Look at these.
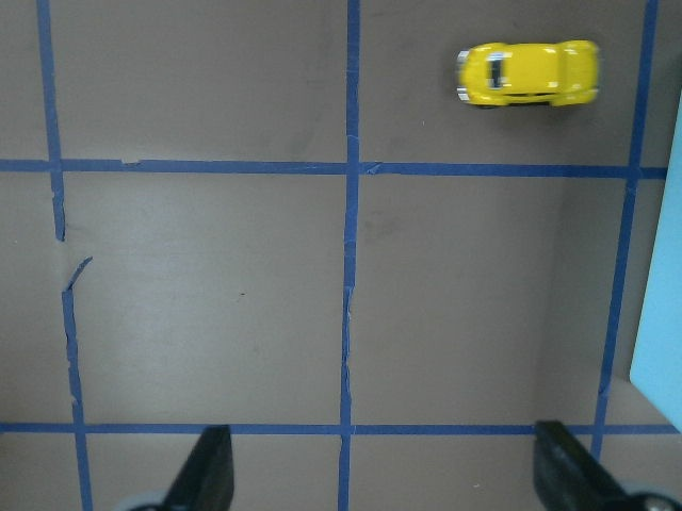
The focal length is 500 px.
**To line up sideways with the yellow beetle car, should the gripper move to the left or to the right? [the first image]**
right

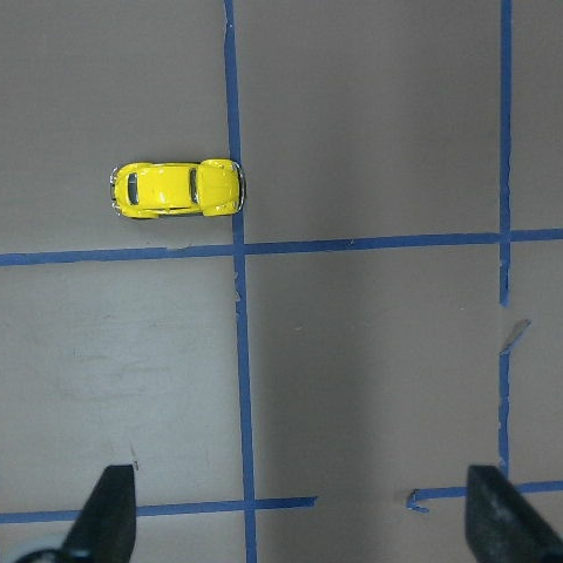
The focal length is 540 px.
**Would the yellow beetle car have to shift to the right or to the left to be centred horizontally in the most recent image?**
right

